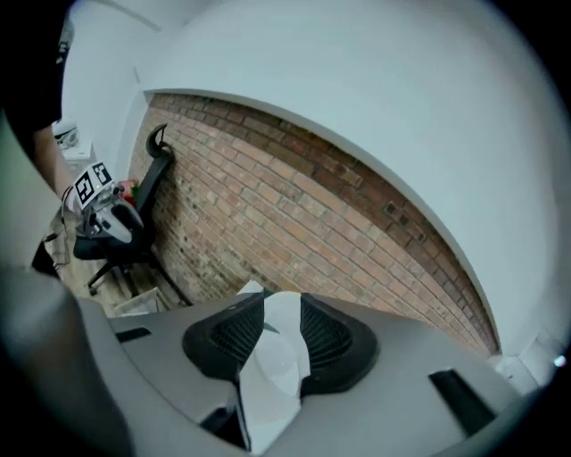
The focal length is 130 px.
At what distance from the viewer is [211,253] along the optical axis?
72.8cm

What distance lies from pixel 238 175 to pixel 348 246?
579 millimetres

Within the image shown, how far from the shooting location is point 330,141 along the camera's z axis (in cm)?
41.0

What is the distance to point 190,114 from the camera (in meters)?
0.64

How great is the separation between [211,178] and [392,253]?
928mm

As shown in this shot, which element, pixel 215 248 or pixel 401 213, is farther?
pixel 215 248

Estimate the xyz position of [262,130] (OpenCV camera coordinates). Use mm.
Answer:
(-90, -428, 528)

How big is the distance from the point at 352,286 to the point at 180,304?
1.29 metres

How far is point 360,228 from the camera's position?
0.49m

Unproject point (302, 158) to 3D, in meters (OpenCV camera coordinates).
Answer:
(0.080, -0.272, 0.504)

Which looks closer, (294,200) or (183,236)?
(294,200)

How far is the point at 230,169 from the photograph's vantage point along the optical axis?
60.6cm

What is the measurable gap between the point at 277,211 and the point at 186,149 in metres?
0.73

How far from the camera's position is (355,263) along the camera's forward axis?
51.5 cm

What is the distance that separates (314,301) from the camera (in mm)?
95

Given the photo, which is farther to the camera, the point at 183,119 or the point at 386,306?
the point at 183,119

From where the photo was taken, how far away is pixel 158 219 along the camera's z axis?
87.2 cm

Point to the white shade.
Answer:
(277,356)
